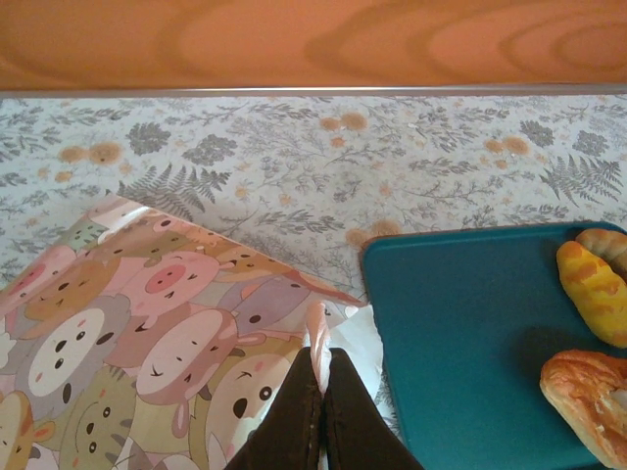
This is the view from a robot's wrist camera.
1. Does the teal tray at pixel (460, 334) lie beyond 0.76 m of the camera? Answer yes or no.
No.
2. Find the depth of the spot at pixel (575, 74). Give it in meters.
~0.720 m.
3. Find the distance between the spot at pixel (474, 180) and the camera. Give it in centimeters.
~55.0 cm.
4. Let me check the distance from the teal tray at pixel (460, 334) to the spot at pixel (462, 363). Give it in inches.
~1.3 in.
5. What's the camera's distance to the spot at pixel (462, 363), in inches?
~15.8 in.
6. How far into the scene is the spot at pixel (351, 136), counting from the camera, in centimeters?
~57.1 cm.
